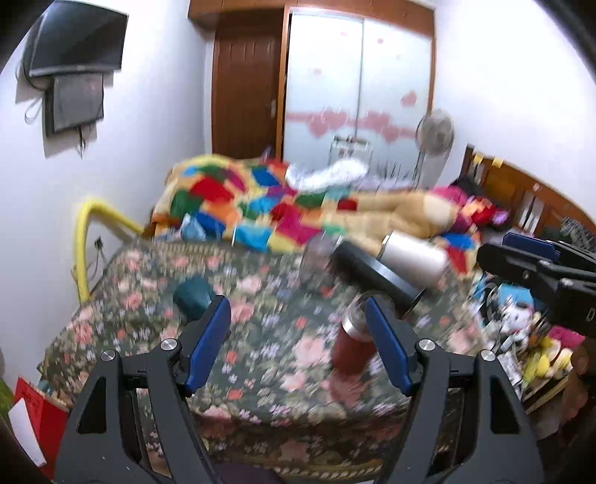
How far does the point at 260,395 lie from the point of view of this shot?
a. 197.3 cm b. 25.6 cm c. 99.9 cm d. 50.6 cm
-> b.
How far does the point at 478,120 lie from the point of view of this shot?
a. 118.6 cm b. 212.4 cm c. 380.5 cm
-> a.
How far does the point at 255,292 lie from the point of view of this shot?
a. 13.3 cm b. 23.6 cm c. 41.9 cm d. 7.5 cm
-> c.
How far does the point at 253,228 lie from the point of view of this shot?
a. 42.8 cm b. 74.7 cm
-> b.
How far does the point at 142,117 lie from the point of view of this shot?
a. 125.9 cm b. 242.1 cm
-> a.
